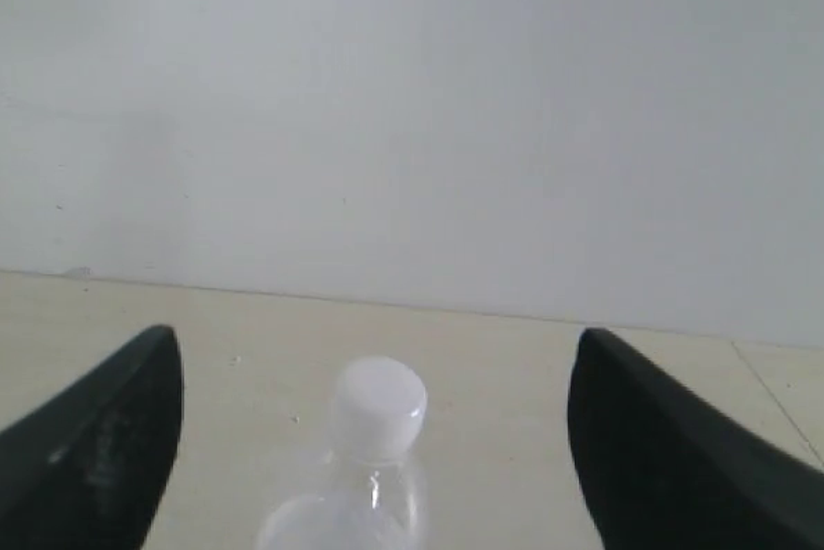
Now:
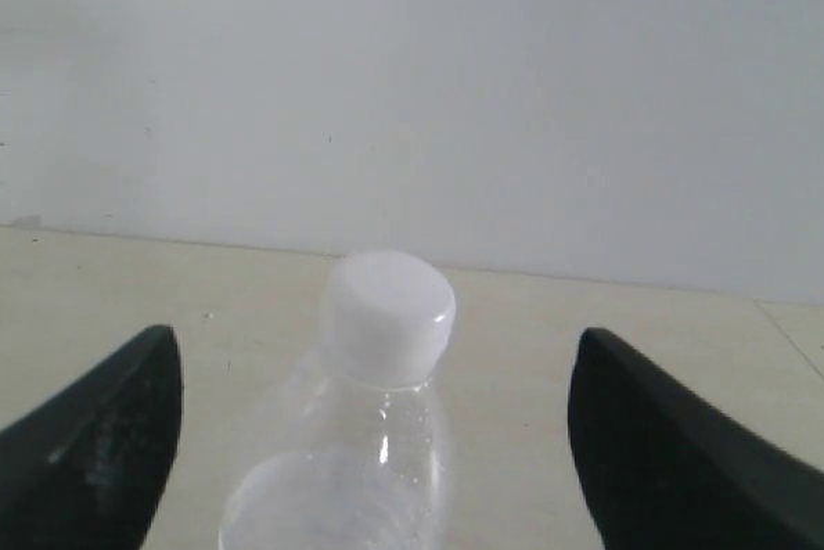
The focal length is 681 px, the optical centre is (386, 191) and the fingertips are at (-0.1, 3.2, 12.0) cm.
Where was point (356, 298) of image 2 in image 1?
[354, 398]
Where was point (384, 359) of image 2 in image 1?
[372, 444]
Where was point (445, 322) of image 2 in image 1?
[418, 416]
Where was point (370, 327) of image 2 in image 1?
[362, 421]
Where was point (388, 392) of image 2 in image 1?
[376, 466]
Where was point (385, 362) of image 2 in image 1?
[373, 445]
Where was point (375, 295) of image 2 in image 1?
[368, 396]
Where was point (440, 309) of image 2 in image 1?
[415, 406]
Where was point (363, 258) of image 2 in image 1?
[361, 364]
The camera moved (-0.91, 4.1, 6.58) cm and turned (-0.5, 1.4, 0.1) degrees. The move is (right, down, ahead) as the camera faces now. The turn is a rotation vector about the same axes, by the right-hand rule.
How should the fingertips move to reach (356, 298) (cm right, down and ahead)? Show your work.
Match in image 1: (354, 398)
Lens distortion: small
With the camera's turn undone = (354, 398) rotated by (0.5, -1.4, -0.1) degrees = (338, 392)
Parallax in y = 392 - 298 = 94 px
Pixels from centre = 392 - 191 = 201 px
Depth = (focal length * move down - pixels from centre * move ahead) / parallax = (681 * 4.1 - 201 * 6.58) / 94 = (2792.1 - 1322.58) / 94 = 1469.52 / 94 = 15.6 cm
Right of the camera = (x - centre x) * depth / focal length = (356 - 386) * 15.6 / 681 = -0.7 cm
Down from the camera = (y - centre y) * depth / focal length = (298 - 191) * 15.6 / 681 = 2.5 cm
Offset = (right, down, depth) - fingertips = (-0.7, 2.5, 15.6) - (-0.1, 3.2, 12.0) = (-0.6, -0.7, 3.6) cm
Between the fingers? no
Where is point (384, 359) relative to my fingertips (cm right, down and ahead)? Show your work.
Match in image 1: (372, 444)
Lens distortion: small
With the camera's turn undone = (372, 444) rotated by (0.5, -1.4, -0.1) degrees = (356, 437)
Parallax in y = 437 - 359 = 78 px
Pixels from centre = 437 - 191 = 246 px
Depth = (focal length * move down - pixels from centre * move ahead) / parallax = (681 * 4.1 - 246 * 6.58) / 78 = (2792.1 - 1618.68) / 78 = 1173.42 / 78 = 15.0 cm
Right of the camera = (x - centre x) * depth / focal length = (384 - 386) * 15.0 / 681 = 0.0 cm
Down from the camera = (y - centre y) * depth / focal length = (359 - 191) * 15.0 / 681 = 3.7 cm
Offset = (right, down, depth) - fingertips = (0.0, 3.7, 15.0) - (-0.1, 3.2, 12.0) = (0.1, 0.5, 3.0) cm
Between the fingers? no
